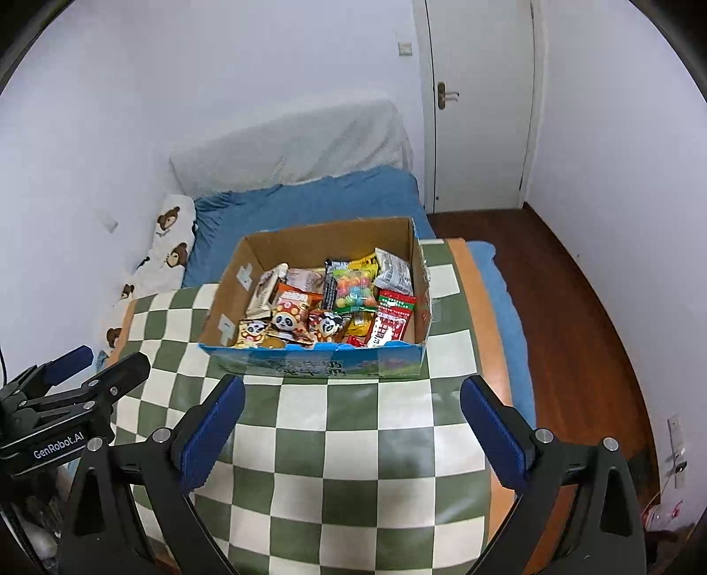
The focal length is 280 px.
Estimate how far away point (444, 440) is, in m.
0.360
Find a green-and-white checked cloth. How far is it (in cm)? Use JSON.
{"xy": [353, 464], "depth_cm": 36.8}
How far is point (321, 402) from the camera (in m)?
0.436
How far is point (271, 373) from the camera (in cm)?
46.7
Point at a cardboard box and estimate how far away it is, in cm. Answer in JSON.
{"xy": [318, 364], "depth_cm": 41.1}
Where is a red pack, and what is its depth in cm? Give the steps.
Position in the image: (393, 317)
Endpoints: (375, 317), (408, 325)
Apparent span = √((408 - 375)² + (325 - 317)²) = 34 px
Physical span ≈ 5.9 cm
Distance from the camera = focal length · physical span / apparent span = 280 · 5.9 / 34 = 48.6 cm
